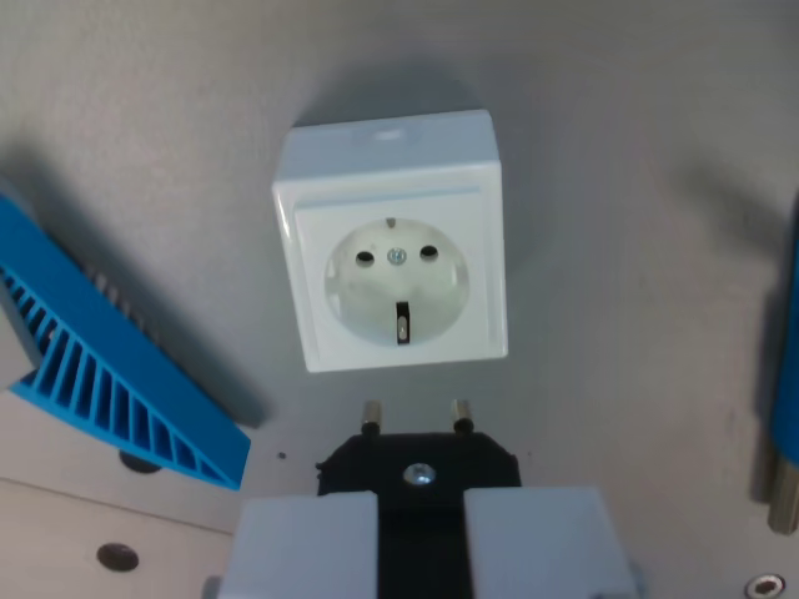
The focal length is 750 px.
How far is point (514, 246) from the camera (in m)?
0.252
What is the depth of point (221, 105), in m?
0.227
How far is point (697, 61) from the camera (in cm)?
22.5
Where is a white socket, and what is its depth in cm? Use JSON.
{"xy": [390, 205], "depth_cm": 18.8}
